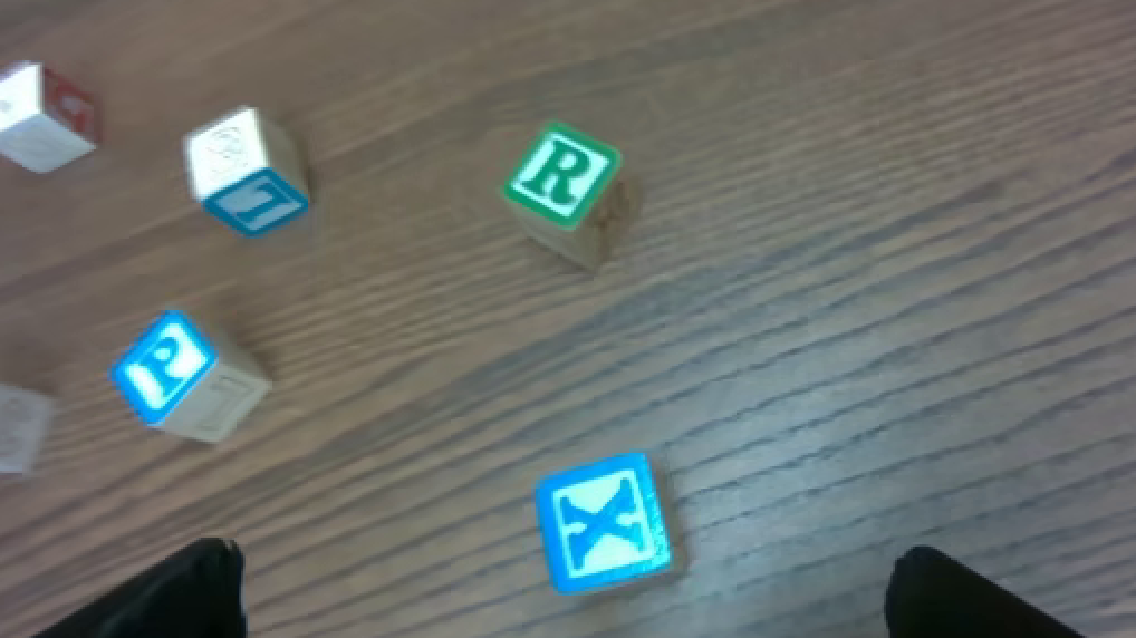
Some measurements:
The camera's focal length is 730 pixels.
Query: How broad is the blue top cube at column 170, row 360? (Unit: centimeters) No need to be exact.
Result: 3
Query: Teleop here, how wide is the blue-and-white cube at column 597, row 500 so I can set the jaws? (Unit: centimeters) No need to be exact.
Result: 3
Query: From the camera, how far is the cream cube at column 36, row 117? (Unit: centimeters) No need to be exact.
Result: 30
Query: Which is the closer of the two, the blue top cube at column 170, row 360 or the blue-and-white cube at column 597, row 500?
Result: blue-and-white cube
